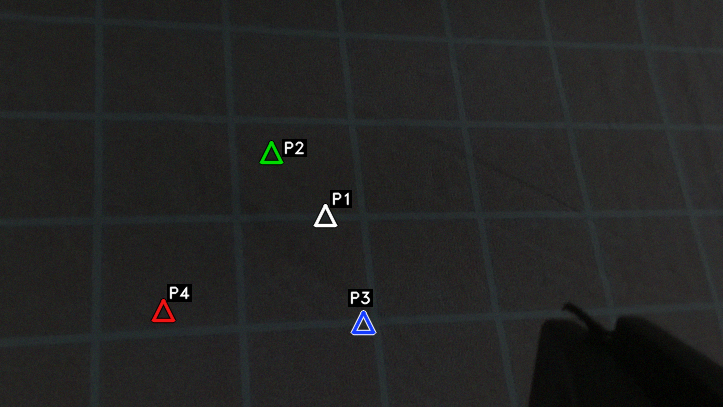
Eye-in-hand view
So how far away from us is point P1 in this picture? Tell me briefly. It's roughly 27.9 cm from the lens.
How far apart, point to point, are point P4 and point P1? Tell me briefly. I'd say 6.9 cm.
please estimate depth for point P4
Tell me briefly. 25.0 cm.
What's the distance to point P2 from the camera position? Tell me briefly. I'd estimate 28.1 cm.
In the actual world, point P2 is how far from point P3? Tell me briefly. Best guess: 7.2 cm.
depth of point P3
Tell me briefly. Point P3 sits about 26.9 cm away.
